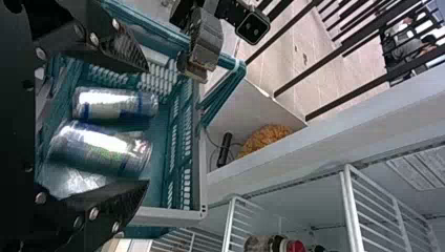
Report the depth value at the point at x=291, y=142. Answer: around 40.0 cm
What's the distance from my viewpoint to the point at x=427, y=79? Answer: around 26.6 cm
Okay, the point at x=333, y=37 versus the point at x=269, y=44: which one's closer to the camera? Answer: the point at x=269, y=44
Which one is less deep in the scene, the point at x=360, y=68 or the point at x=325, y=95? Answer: the point at x=325, y=95
